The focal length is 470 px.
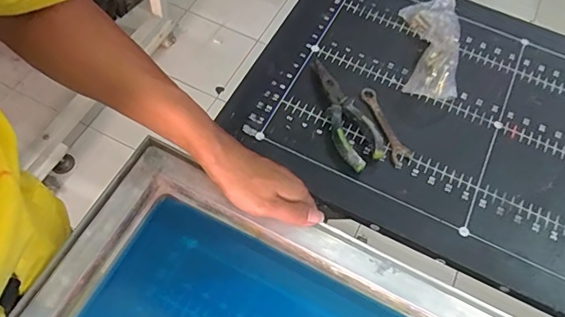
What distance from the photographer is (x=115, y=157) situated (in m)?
1.555

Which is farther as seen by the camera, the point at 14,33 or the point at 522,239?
the point at 522,239

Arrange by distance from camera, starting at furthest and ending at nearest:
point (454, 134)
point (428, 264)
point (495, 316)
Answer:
point (454, 134) → point (428, 264) → point (495, 316)

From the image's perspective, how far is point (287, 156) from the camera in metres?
0.554

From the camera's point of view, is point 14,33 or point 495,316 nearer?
point 14,33

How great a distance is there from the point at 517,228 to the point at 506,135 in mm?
126

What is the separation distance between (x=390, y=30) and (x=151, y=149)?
390mm

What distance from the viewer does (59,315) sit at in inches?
16.73

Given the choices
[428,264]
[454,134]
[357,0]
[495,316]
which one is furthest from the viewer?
[357,0]

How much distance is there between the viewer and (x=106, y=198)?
0.480 m

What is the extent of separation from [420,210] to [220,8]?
5.447 ft

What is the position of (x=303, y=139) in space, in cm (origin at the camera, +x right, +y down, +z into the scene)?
(2.5, -2.2, 56.8)

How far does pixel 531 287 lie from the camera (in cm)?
50.0

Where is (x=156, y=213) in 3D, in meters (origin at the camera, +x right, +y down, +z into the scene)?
(-0.133, 0.059, 0.497)

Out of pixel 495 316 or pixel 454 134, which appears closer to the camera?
pixel 495 316

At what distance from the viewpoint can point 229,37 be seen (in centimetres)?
188.7

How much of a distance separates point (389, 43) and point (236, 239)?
1.180ft

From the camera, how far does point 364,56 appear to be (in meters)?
0.641

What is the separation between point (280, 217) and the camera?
463mm

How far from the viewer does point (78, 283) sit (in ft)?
1.424

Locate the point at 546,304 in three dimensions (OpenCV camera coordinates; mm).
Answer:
(270, 149, 496)

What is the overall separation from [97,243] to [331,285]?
0.232m

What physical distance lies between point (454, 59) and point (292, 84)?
0.688ft
